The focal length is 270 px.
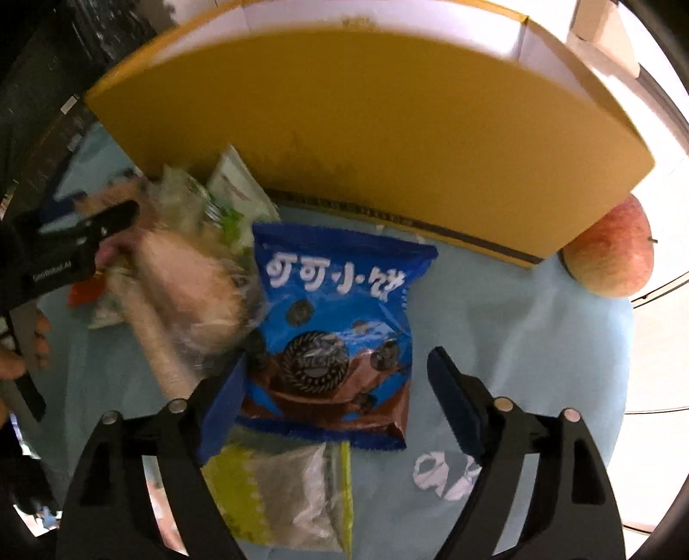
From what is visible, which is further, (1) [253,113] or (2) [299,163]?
(2) [299,163]

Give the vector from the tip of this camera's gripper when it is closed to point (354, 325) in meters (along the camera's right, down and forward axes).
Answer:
(0.004, -0.018, -0.021)

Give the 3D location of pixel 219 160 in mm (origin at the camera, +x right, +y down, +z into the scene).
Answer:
(-74, -73, 136)

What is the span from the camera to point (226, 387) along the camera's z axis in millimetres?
83

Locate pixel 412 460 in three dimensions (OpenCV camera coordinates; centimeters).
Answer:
(3.9, 9.9, 11.8)

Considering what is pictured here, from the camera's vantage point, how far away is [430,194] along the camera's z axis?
11.9 cm

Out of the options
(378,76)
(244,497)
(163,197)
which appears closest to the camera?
(378,76)

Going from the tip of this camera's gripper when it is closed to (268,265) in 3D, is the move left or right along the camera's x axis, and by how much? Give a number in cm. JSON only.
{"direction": "left", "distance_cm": 3.2}

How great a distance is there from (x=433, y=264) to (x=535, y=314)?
0.078m

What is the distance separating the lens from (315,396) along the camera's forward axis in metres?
0.102

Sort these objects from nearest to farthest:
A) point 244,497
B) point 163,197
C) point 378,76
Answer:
1. point 378,76
2. point 244,497
3. point 163,197

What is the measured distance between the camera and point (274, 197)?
0.165 m

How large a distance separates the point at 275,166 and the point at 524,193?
4.95 inches

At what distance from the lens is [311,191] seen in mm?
147

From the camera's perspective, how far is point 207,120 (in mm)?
104

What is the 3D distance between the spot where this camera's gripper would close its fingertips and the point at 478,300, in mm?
86

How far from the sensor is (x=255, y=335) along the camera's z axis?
107 mm

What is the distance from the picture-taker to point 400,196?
12.8 centimetres

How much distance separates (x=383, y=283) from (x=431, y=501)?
0.132 metres

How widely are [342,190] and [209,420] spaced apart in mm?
124

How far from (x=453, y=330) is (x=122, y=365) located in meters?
0.232

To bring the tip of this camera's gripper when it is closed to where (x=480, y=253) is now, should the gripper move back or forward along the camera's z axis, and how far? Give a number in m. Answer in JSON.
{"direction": "forward", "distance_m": 0.022}

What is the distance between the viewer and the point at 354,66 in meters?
0.064

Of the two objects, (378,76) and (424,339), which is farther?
(424,339)

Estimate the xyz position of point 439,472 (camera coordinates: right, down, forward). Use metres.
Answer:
(0.055, 0.108, 0.114)

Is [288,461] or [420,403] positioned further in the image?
[420,403]

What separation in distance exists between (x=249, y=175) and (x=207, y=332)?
0.084 m
